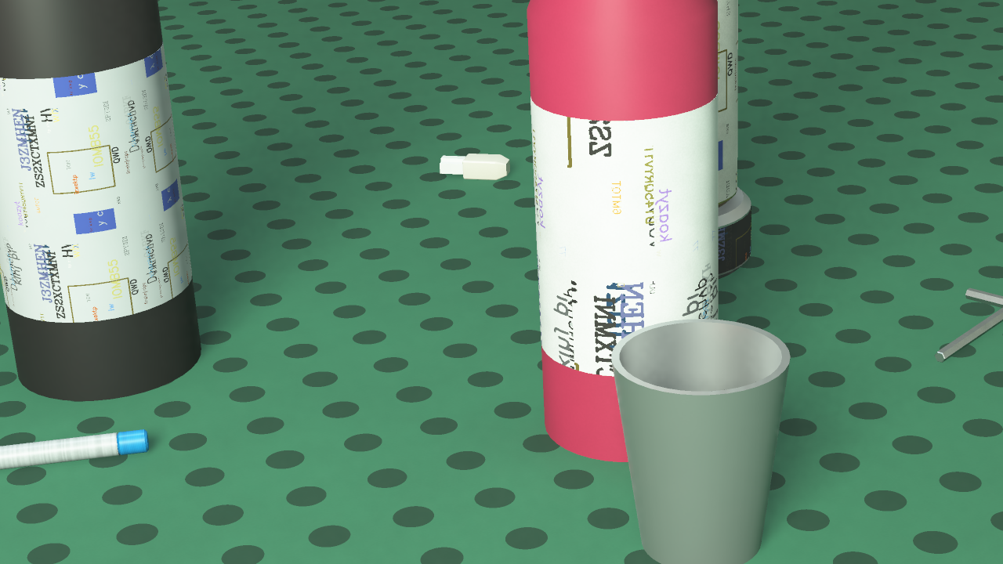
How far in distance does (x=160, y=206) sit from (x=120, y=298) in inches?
1.79

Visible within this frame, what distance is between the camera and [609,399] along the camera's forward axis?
73.7 centimetres

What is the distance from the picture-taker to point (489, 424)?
0.785 meters

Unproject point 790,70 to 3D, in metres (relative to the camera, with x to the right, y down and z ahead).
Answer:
(0.205, -0.151, 1.266)

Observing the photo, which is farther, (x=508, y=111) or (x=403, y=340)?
(x=508, y=111)

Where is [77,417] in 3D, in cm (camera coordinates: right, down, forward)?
(-19.3, 6.2, 81.1)

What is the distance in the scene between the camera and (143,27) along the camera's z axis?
785mm

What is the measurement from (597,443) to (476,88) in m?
0.555

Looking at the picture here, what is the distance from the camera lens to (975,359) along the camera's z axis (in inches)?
32.31

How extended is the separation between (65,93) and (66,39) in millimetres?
24

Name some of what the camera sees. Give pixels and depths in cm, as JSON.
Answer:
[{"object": "plug", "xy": [476, 166], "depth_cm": 107.8}]

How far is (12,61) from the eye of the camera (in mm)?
764

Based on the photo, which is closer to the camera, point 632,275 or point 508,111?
point 632,275

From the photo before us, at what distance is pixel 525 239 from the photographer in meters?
0.988

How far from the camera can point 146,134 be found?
2.614 ft

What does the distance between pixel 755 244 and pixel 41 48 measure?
400 mm

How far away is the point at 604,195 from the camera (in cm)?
70.2

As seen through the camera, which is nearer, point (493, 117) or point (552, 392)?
point (552, 392)
